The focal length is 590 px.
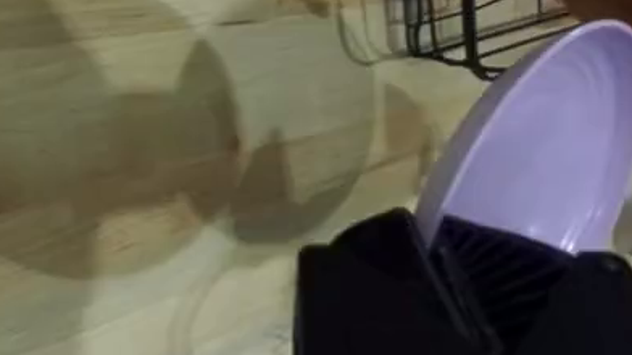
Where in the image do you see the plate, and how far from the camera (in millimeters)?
(555,137), 229 millimeters

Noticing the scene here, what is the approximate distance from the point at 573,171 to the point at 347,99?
26.2 cm

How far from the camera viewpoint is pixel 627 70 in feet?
0.743

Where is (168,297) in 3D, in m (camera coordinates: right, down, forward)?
(-0.106, 0.086, 0.417)

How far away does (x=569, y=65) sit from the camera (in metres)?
0.213

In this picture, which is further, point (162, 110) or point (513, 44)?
point (513, 44)

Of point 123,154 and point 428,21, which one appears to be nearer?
point 123,154

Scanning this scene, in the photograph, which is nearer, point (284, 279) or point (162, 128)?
point (162, 128)

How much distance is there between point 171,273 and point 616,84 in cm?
30.4

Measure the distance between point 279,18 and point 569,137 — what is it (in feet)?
0.835

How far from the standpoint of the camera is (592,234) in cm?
25.7

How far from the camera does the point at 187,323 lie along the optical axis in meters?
0.432

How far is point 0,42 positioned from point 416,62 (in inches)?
13.18

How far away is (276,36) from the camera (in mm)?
431

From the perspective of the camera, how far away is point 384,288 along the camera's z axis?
5.97 inches

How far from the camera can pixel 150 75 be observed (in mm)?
379

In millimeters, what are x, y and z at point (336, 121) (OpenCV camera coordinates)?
(16, -45, 480)

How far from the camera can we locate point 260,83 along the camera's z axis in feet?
1.413
